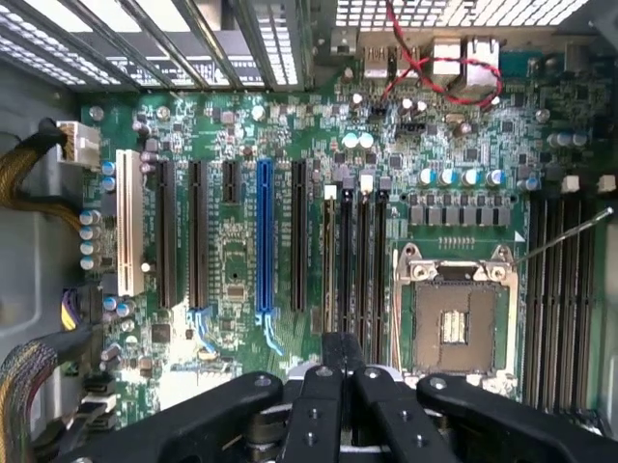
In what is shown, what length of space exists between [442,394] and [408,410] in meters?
0.015

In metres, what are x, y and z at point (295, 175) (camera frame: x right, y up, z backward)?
(-0.007, 0.036, -0.224)

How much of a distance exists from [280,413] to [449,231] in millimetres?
167

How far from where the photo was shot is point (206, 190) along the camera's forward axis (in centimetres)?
22.8

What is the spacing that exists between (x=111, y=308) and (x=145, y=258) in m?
0.035

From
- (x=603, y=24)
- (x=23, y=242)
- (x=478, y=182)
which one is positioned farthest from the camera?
(x=478, y=182)

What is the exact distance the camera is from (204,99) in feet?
0.746

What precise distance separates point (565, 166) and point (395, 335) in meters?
0.144

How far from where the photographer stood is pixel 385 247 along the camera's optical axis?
0.230 meters

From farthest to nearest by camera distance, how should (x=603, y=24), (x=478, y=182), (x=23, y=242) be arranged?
(x=478, y=182) → (x=23, y=242) → (x=603, y=24)

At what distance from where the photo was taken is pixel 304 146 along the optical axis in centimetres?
22.8

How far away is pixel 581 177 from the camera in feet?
0.731

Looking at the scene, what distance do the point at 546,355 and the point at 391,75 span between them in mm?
192

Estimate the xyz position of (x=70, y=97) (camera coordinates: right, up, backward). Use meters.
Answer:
(-0.142, 0.083, -0.225)

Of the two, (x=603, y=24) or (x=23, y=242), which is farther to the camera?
(x=23, y=242)

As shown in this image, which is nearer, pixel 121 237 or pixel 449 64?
pixel 449 64

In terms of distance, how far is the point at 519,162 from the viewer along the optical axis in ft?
0.740

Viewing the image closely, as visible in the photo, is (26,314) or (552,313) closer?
(26,314)

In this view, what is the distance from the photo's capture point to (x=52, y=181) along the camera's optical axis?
21.5 centimetres

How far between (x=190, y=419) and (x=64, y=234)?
18.8 centimetres

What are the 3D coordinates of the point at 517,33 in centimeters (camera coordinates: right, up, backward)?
(10.7, 10.4, -19.2)

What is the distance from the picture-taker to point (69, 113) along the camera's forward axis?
8.87 inches

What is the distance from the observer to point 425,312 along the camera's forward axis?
23.1 centimetres
